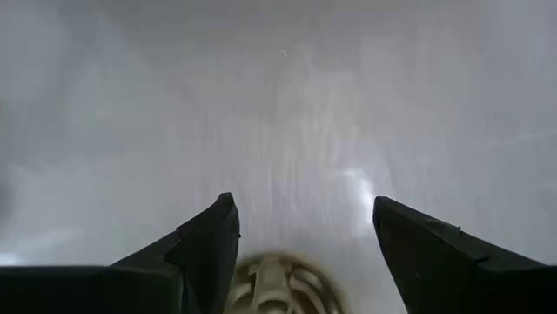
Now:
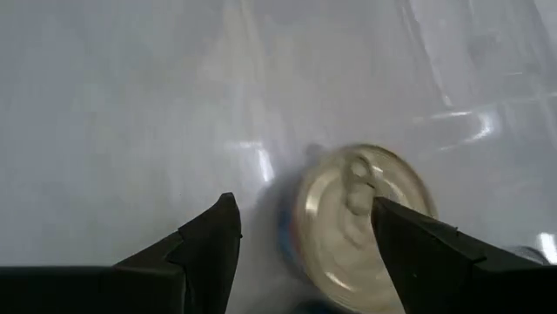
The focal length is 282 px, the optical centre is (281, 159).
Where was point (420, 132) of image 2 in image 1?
hidden
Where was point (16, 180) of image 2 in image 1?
hidden
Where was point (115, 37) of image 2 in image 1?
[117, 160]
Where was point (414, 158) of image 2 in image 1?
hidden
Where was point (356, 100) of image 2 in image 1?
[322, 182]
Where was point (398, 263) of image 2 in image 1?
on the gripper
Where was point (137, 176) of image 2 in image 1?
hidden
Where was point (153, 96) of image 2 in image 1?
[138, 202]
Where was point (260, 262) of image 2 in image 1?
out of view
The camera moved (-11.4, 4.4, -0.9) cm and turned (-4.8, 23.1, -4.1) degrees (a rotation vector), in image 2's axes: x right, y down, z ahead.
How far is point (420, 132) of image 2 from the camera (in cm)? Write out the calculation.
Same point in image 1: hidden, so can't triangulate
Estimated depth ≈ 23.1 cm
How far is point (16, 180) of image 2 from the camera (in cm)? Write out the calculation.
Same point in image 1: hidden, so can't triangulate
Estimated depth ≈ 13.5 cm
